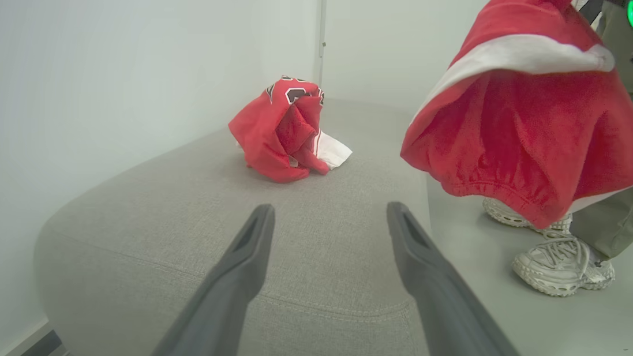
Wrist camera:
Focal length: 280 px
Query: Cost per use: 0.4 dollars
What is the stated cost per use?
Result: 0.4 dollars
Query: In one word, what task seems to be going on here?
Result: Tidying
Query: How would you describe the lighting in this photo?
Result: Bright, slightly washed out
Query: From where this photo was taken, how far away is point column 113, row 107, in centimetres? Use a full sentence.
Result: As far as I can tell, point column 113, row 107 is 60.0 cm from the camera.
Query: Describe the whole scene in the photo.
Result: Two dark gripper fingers reach over a grey padded surface with a crumpled red and white cloth item on it. Another red and white fabric item hangs at the right, in front of a person wearing light-coloured shoes. Pale walls stand behind.
